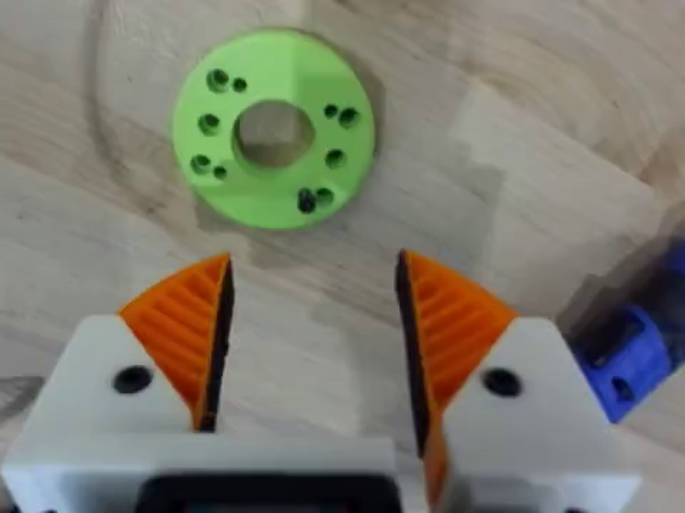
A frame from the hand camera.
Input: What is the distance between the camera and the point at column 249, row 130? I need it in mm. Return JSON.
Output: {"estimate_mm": 241}
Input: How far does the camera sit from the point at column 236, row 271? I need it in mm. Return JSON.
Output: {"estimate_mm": 283}
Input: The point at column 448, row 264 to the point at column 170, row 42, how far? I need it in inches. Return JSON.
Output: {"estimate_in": 7.1}
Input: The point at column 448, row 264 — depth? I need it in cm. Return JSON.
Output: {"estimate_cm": 29.3}
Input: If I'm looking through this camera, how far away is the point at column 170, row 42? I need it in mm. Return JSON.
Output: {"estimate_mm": 220}
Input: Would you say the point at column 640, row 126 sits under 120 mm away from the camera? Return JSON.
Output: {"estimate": false}
